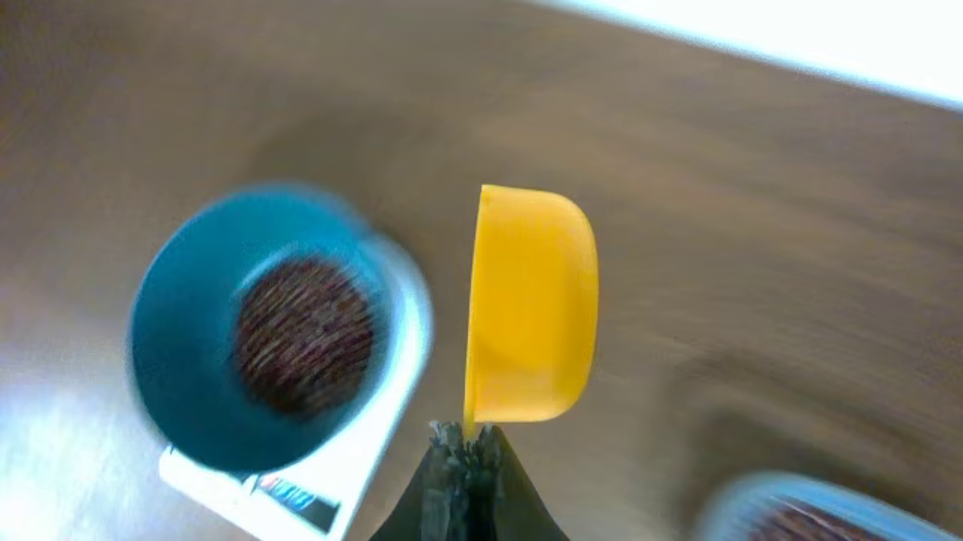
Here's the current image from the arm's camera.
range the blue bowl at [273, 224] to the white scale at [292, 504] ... 0.194m.
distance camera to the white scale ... 0.338m.
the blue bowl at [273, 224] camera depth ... 0.331m.
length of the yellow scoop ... 0.050m.
